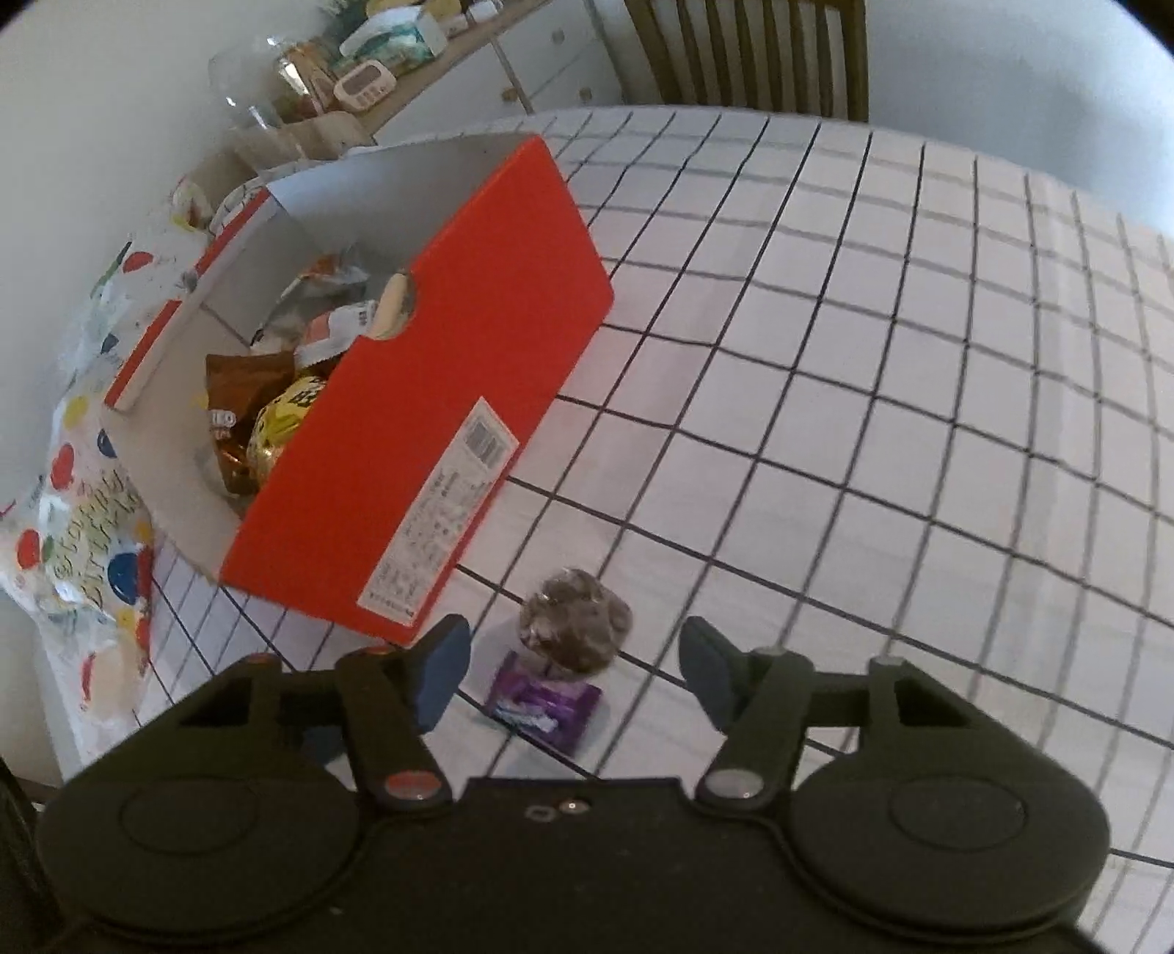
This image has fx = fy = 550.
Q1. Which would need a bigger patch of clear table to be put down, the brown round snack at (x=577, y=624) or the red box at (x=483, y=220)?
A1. the red box

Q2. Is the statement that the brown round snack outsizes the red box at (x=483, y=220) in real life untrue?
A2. yes

